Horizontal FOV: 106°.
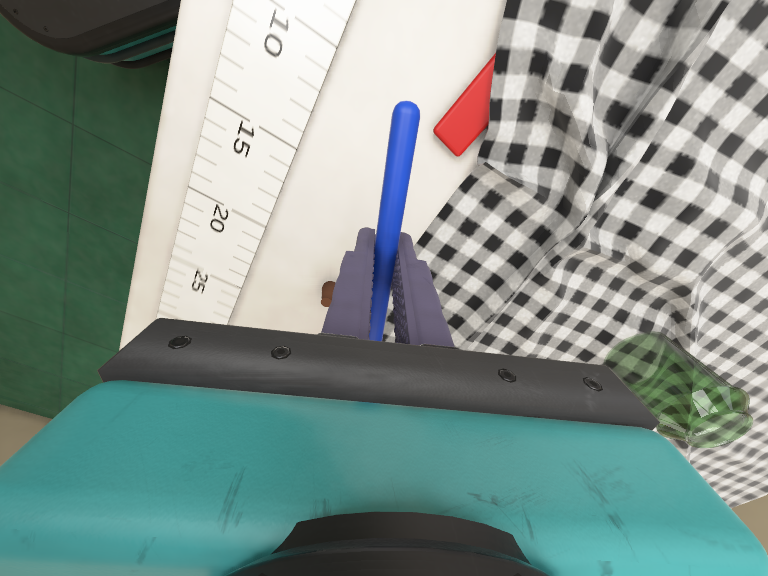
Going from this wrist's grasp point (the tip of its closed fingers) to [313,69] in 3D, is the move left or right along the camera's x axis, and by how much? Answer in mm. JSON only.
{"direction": "left", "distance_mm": 57}

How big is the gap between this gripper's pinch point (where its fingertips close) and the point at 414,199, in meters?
0.11

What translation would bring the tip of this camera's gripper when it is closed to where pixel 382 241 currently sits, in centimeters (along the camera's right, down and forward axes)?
(0.0, 0.3, -4.1)

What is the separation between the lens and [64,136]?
919mm

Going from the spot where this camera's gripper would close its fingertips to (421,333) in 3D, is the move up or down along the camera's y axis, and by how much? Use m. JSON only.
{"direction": "down", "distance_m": 0.046}

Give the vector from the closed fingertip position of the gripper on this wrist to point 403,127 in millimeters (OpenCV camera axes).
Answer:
(10, -47, -67)

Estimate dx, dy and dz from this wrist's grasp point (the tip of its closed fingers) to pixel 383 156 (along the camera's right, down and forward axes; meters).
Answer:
(0.000, -0.093, 0.065)

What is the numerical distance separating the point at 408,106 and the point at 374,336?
13.3cm

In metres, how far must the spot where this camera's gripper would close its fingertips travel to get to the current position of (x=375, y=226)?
0.10

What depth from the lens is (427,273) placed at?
0.484 ft

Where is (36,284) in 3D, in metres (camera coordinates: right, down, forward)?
(-1.429, -0.014, 1.186)

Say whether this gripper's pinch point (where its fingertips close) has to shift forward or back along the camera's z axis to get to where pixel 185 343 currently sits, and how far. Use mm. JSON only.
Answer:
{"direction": "back", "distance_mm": 137}

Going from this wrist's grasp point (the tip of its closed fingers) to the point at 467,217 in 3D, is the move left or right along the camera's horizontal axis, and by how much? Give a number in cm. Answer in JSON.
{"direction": "right", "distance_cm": 8.7}

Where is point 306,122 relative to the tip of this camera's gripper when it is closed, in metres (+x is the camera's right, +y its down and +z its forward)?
(-0.068, -0.116, 0.048)

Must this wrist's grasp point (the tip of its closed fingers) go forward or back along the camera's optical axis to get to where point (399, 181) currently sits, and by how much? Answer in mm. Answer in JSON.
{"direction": "back", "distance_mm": 56}

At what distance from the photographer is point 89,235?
3.548ft

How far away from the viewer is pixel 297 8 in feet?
0.71

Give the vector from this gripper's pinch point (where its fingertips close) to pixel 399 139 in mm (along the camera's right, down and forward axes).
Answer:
(8, -43, -65)
